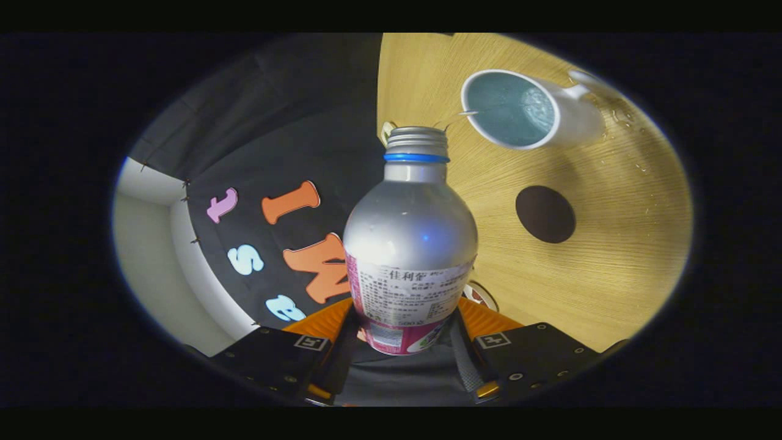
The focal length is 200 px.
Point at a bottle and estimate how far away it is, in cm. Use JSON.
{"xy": [411, 231], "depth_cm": 7.6}
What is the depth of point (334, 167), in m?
0.633
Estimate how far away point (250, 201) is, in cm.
59.6
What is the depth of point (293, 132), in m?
0.570
